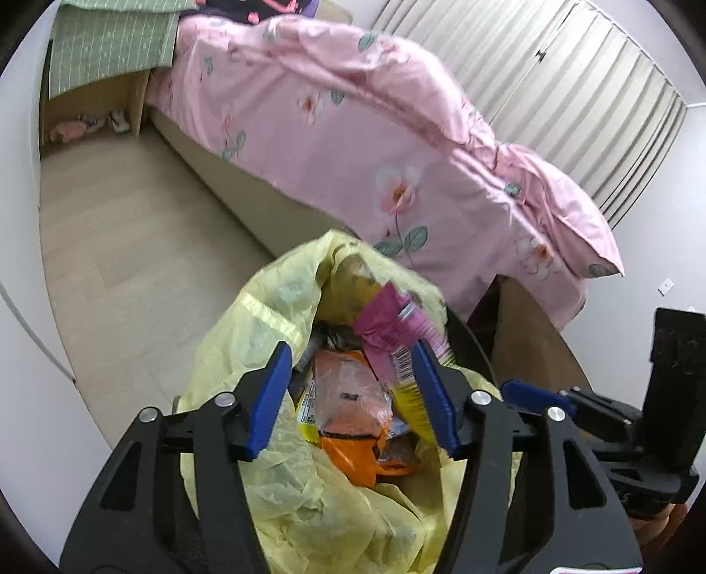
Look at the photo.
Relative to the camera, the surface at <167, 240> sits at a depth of 70.0cm.
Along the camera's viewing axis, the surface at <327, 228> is 65.1cm out.
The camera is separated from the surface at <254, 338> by 13.4cm.
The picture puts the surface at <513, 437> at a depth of 6.0cm.
